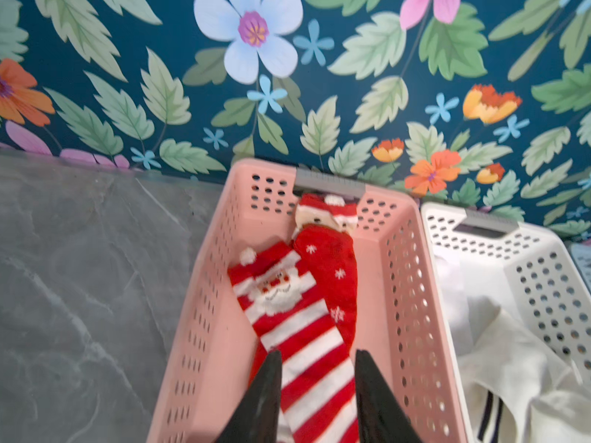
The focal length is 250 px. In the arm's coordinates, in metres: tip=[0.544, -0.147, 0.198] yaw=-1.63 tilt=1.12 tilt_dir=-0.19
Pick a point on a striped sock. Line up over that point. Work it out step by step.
Striped sock: pixel (302, 337)
Spot straight below the gripper: (272, 394)
Gap right in the picture ~ 0.020 m
Gap up in the picture ~ 0.040 m
Picture right, in the arm's axes = (cos(yaw), sin(yaw)) = (cos(-1.63), sin(-1.63)) = (-0.059, -0.998)
Picture up, in the arm's axes = (-sin(yaw), cos(yaw)) = (0.998, -0.059)
Move = gap right * picture right + gap up * picture up = 0.020 * (-0.059, -0.998) + 0.040 * (0.998, -0.059) = (0.039, -0.022) m
New position = tip + move = (0.544, -0.147) + (0.039, -0.022) = (0.583, -0.169) m
Length of the move = sqrt(0.039**2 + (-0.022)**2) = 0.045 m
Lined up before the move (within 0.02 m)? 0.045 >= 0.02, so no
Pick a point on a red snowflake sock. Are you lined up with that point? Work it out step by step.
Red snowflake sock: pixel (332, 276)
Spot straight below the gripper: (272, 394)
Gap right in the picture ~ 0.053 m
Gap up in the picture ~ 0.106 m
Picture right, in the arm's axes = (cos(yaw), sin(yaw)) = (cos(-1.63), sin(-1.63)) = (-0.059, -0.998)
Picture up, in the arm's axes = (-sin(yaw), cos(yaw)) = (0.998, -0.059)
Move = gap right * picture right + gap up * picture up = 0.053 * (-0.059, -0.998) + 0.106 * (0.998, -0.059) = (0.103, -0.059) m
New position = tip + move = (0.544, -0.147) + (0.103, -0.059) = (0.647, -0.206) m
Length of the move = sqrt(0.103**2 + (-0.059)**2) = 0.119 m
Lined up (within 0.02 m)? 0.119 >= 0.02, so no
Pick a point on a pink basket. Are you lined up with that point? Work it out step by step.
Pink basket: pixel (400, 291)
Spot straight below the gripper: (272, 394)
Gap right in the picture ~ 0.130 m
Gap up in the picture ~ 0.092 m
Picture right, in the arm's axes = (cos(yaw), sin(yaw)) = (cos(-1.63), sin(-1.63)) = (-0.059, -0.998)
Picture up, in the arm's axes = (-sin(yaw), cos(yaw)) = (0.998, -0.059)
Move = gap right * picture right + gap up * picture up = 0.130 * (-0.059, -0.998) + 0.092 * (0.998, -0.059) = (0.084, -0.135) m
New position = tip + move = (0.544, -0.147) + (0.084, -0.135) = (0.628, -0.282) m
Length of the move = sqrt(0.084**2 + (-0.135)**2) = 0.159 m
Lined up (within 0.02 m)? 0.159 >= 0.02, so no
